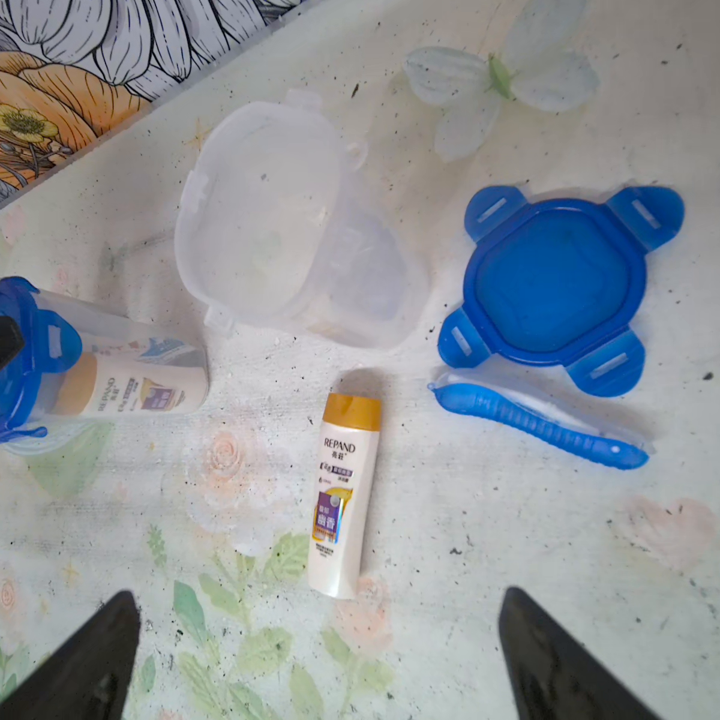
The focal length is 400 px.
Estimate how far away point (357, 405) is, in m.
0.259
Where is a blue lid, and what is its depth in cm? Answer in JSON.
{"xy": [557, 268], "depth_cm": 22.4}
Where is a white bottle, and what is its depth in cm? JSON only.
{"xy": [348, 441], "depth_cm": 25.8}
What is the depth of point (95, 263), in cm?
43.9
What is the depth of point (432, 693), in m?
0.249
